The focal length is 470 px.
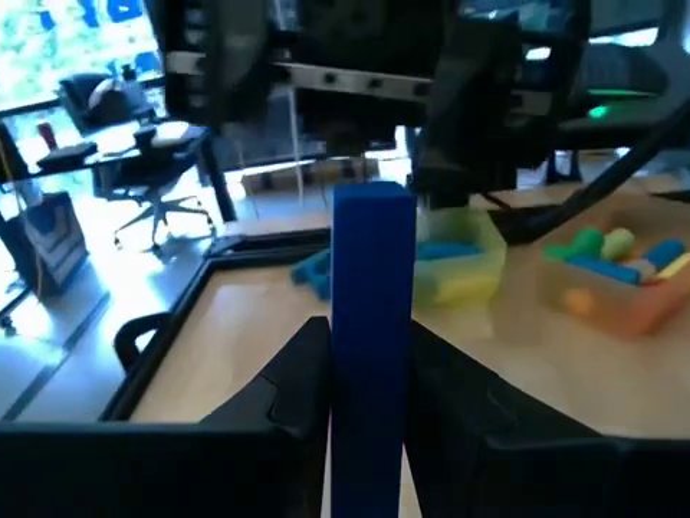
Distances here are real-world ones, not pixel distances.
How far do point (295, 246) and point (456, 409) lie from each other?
0.684 m

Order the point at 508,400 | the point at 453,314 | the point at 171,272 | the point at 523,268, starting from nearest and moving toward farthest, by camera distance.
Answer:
the point at 508,400 < the point at 453,314 < the point at 523,268 < the point at 171,272

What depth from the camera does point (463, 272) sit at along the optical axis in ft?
1.748

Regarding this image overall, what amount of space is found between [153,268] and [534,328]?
8.542ft

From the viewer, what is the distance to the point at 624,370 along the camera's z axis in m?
0.438

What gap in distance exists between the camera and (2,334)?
2.294 meters

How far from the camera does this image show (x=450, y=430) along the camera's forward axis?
0.068 metres

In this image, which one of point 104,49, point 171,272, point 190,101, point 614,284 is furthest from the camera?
point 104,49

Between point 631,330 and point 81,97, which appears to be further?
point 81,97

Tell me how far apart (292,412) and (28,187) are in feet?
9.948

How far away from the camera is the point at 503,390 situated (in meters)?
0.072

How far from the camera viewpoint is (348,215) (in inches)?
3.11

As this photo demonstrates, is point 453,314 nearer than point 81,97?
Yes

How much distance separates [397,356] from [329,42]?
16.7cm

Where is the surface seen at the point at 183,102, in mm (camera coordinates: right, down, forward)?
(-79, -76, 220)

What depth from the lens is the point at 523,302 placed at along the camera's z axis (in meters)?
0.541

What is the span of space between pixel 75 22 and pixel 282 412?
385.2 cm

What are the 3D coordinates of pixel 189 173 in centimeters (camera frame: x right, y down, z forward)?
(-109.5, -59.8, 318.1)

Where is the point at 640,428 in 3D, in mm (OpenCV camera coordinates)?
(234, 135, 386)

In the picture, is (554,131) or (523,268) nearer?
(554,131)

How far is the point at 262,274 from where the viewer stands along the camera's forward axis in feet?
2.237

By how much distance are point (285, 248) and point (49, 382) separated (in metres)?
1.782

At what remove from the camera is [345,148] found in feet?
0.778
